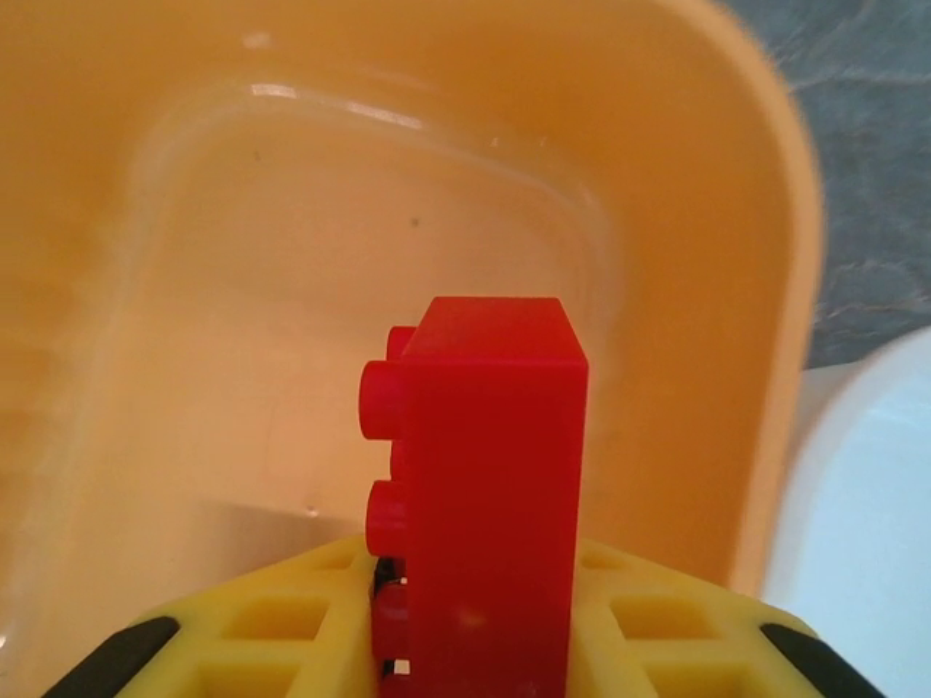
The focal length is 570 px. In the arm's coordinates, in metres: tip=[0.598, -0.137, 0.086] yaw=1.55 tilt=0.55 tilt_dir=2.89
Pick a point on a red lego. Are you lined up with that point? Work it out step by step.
Red lego: at (476, 391)
Going straight down, the gripper lands at: (465, 562)
Gap right in the image ~ -0.003 m
Gap up in the image ~ 0.028 m
Image right, in the arm's axes = (cos(yaw), sin(yaw)) = (cos(1.55), sin(1.55)) = (0.021, 1.000)
Image up, in the arm's axes = (-sin(yaw), cos(yaw)) = (-1.000, 0.021)
Move = gap right * image right + gap up * image up = -0.003 * (0.021, 1.000) + 0.028 * (-1.000, 0.021) = (-0.028, -0.002) m
New position = tip + move = (0.598, -0.137) + (-0.028, -0.002) = (0.570, -0.139) m
Distance to move = sqrt((-0.028)**2 + (-0.002)**2) = 0.028 m
Lined up (within 0.02 m)? 0.028 >= 0.02, so no
